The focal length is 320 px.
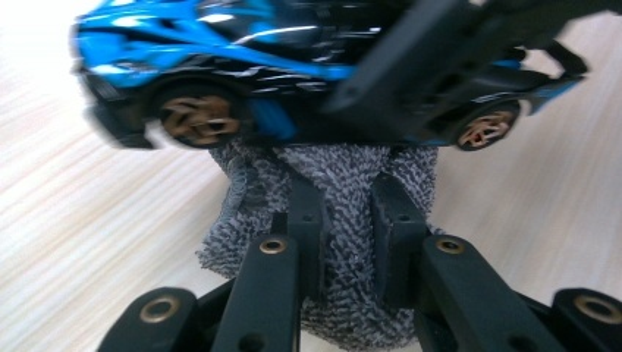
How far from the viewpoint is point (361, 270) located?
0.274ft

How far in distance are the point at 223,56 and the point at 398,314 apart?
0.080 m

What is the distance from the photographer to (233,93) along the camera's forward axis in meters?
0.085

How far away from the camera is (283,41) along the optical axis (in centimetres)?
8.6

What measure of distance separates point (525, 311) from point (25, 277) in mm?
193

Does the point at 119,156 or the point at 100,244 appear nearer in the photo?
the point at 100,244

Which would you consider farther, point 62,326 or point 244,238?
point 62,326

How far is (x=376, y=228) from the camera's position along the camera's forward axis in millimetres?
83

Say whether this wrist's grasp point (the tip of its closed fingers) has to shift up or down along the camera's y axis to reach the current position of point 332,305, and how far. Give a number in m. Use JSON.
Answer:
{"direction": "down", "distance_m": 0.026}

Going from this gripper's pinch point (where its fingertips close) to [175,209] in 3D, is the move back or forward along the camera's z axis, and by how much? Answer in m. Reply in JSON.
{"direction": "forward", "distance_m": 0.052}

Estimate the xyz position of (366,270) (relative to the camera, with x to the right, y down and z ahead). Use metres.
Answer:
(0.014, 0.025, 0.084)

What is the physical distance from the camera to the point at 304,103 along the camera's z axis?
90 mm

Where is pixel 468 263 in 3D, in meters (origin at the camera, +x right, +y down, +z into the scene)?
(0.032, 0.017, 0.063)

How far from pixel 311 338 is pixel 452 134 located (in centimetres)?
9.3

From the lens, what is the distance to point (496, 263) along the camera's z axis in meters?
0.156

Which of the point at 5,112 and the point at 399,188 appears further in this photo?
the point at 5,112

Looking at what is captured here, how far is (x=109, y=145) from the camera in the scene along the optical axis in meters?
0.184

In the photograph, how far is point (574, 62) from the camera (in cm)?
8.9

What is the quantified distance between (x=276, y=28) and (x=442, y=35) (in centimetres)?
4.3

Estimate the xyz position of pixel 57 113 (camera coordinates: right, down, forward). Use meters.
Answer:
(-0.156, -0.039, 0.194)

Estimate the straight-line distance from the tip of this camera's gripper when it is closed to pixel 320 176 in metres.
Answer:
0.027

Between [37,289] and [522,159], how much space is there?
26.3cm

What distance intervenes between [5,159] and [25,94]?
50 mm

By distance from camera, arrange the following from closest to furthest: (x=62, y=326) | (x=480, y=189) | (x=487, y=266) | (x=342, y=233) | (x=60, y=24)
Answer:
(x=487, y=266)
(x=342, y=233)
(x=62, y=326)
(x=480, y=189)
(x=60, y=24)

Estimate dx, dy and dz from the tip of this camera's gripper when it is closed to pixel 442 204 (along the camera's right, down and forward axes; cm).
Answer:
(6.1, 0.8, 5.8)

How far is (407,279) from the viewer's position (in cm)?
7.5

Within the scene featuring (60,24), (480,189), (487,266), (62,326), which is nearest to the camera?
(487,266)
